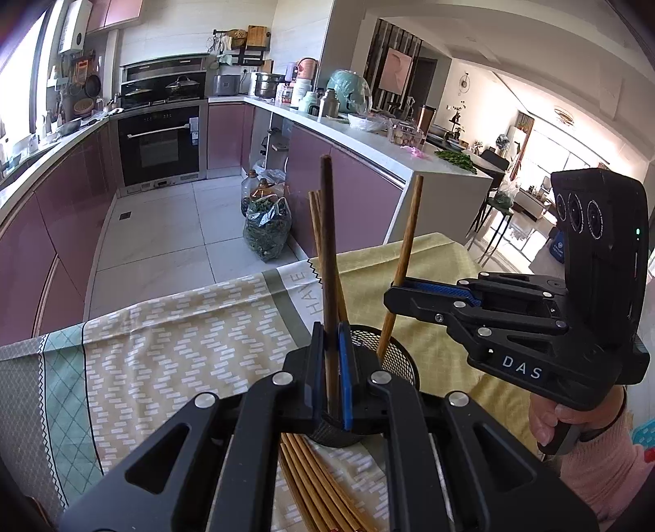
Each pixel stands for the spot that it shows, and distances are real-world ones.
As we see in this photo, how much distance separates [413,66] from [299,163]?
10.967 feet

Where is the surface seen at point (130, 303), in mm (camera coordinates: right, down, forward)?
(-1058, 203, 1021)

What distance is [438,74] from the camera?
10.588 feet

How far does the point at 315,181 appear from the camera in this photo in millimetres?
1115

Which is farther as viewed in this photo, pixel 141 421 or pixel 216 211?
pixel 216 211

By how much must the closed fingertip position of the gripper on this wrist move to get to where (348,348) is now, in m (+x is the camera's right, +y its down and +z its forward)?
(0.008, -0.001, -0.033)

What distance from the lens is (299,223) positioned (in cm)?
137.4

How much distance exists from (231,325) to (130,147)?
7.323 feet

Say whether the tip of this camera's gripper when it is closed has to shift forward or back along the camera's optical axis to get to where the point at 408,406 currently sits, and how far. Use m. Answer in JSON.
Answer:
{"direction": "back", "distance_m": 0.066}

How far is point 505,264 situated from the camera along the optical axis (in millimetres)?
2558

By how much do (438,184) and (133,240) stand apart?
180.0 centimetres

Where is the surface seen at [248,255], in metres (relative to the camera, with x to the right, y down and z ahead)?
(-0.484, -0.056, 1.465)

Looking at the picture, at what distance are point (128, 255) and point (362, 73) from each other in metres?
3.331

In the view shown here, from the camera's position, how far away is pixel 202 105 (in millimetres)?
1618

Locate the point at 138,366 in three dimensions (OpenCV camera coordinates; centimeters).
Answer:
(-21.2, 11.3, 20.3)

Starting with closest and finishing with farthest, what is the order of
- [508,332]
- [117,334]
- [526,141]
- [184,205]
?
[508,332]
[117,334]
[184,205]
[526,141]

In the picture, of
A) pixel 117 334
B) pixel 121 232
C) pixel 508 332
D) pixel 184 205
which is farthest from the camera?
pixel 184 205

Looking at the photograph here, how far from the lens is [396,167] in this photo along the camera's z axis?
0.685 metres

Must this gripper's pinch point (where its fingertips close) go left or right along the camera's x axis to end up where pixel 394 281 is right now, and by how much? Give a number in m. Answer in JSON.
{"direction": "right", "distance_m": 0.043}

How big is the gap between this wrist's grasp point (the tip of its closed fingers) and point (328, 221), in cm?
5.7

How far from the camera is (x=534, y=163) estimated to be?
4.280 m

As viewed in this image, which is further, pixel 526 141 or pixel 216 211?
pixel 526 141

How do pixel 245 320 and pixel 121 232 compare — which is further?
pixel 121 232

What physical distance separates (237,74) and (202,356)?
280.3cm

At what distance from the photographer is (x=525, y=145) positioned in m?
4.504

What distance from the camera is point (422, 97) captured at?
3477 mm

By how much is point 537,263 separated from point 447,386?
380.0 centimetres
